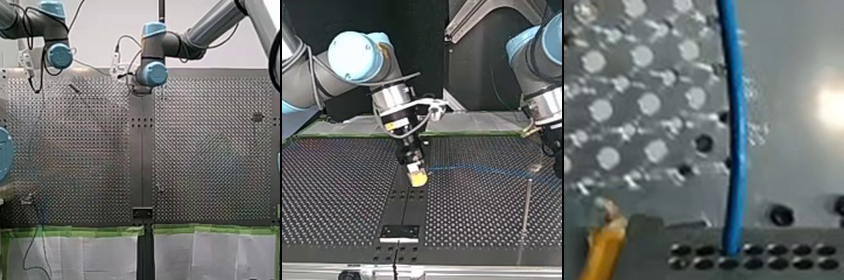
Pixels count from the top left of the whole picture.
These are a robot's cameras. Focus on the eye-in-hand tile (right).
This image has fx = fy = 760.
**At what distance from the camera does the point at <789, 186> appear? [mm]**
327 mm

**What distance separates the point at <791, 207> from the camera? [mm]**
328 mm

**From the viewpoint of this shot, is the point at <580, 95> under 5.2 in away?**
no

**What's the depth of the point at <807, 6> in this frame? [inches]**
12.7 in

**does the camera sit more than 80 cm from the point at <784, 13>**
no

